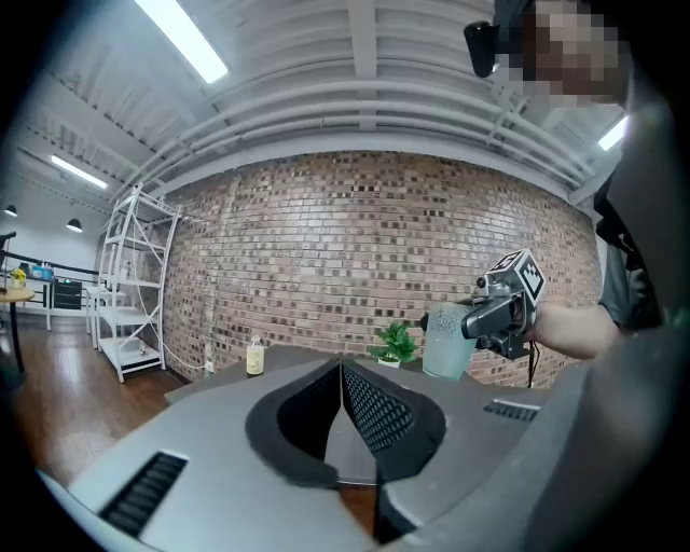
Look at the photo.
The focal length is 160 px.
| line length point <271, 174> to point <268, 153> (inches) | 11.9 |
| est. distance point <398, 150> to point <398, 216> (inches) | 25.9 |
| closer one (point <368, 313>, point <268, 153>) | point <368, 313> |
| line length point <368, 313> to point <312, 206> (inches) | 34.4 |
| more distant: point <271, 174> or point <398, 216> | point <271, 174> |
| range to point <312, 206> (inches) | 46.0 |
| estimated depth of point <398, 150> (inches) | 45.2 |
